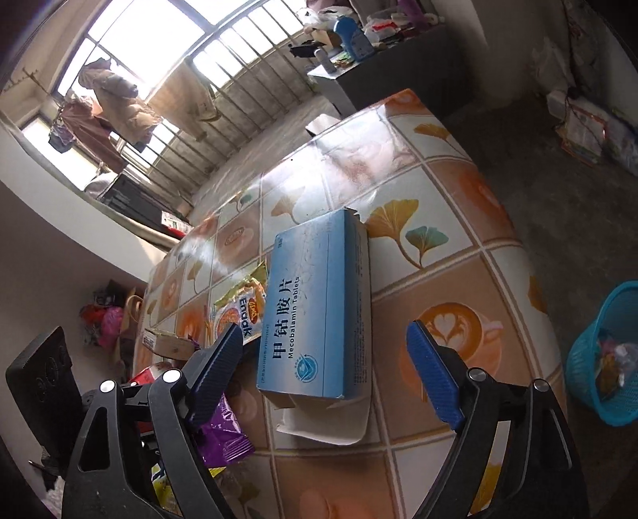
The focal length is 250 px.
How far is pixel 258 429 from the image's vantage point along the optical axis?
166 millimetres

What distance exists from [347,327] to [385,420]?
0.065m

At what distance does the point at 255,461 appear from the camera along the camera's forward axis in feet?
0.498

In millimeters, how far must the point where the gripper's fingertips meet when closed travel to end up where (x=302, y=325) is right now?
26

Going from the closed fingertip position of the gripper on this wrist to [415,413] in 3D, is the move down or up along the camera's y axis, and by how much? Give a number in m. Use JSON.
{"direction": "down", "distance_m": 0.050}

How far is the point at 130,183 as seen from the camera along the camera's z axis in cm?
139.9

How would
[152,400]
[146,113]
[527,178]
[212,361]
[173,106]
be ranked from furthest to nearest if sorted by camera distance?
[173,106] → [146,113] → [527,178] → [212,361] → [152,400]

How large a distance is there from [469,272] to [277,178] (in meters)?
0.274

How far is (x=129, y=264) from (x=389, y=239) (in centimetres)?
151.0

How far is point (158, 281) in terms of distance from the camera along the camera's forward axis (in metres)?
0.446

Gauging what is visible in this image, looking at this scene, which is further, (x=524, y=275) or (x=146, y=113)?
(x=146, y=113)

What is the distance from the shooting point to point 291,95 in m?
1.820

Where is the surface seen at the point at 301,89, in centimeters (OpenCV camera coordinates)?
(-22.1, -153.9, 178.4)

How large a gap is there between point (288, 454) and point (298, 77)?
7.693ft

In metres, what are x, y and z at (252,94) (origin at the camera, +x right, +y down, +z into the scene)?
(-0.650, -1.477, 1.722)

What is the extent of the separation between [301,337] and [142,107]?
1.992m

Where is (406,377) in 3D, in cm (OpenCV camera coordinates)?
(4.8, 6.9, 13.0)

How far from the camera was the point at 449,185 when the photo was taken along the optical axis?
169 millimetres

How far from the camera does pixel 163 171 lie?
202.8cm

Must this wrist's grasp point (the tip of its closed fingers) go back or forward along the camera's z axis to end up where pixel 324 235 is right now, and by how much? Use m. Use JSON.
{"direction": "forward", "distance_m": 0.045}

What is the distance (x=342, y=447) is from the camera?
0.128m

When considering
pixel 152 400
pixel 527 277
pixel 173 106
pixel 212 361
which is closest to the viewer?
pixel 152 400

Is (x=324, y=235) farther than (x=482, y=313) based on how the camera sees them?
Yes

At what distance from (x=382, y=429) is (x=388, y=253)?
0.121 m

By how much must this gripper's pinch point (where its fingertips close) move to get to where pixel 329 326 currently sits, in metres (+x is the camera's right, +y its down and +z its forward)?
(0.001, 0.001, 0.012)

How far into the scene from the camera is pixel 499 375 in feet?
0.327

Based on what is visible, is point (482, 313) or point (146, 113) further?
point (146, 113)
